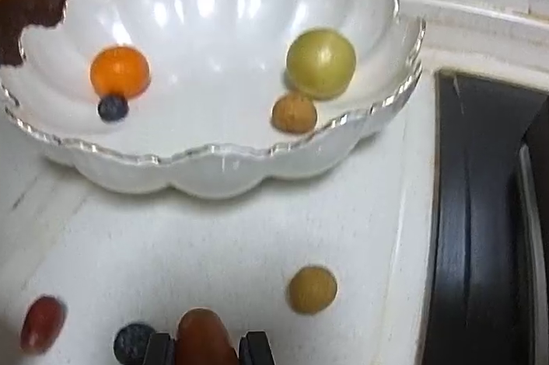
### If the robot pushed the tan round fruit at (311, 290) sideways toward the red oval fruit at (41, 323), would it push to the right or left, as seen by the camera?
left

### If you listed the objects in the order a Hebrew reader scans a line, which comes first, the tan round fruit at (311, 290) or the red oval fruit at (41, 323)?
the tan round fruit

